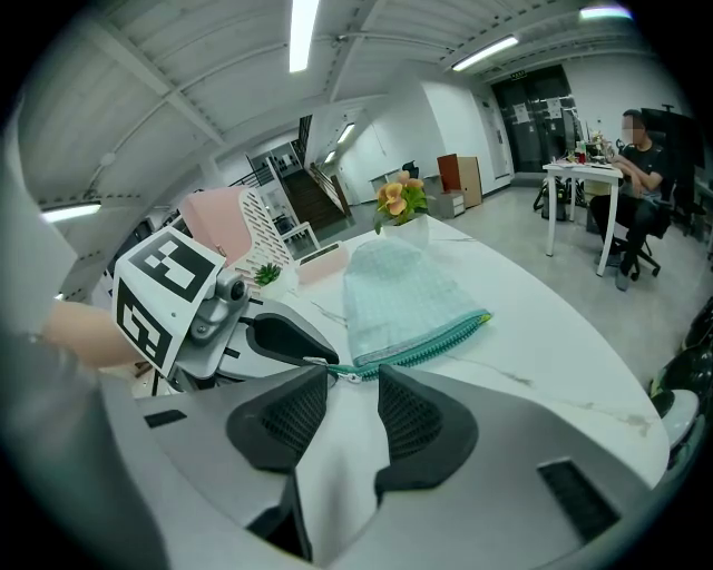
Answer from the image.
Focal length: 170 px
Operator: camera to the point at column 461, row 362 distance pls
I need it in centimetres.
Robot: 12.2 centimetres.
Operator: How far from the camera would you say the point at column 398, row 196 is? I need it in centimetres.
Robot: 26.2 centimetres.
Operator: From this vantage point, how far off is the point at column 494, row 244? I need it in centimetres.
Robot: 146.6 centimetres.
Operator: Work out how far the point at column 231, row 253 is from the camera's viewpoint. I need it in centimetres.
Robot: 36.3 centimetres.
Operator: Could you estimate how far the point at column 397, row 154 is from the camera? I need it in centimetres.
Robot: 316.0 centimetres.
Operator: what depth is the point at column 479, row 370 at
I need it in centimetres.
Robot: 10.9 centimetres.
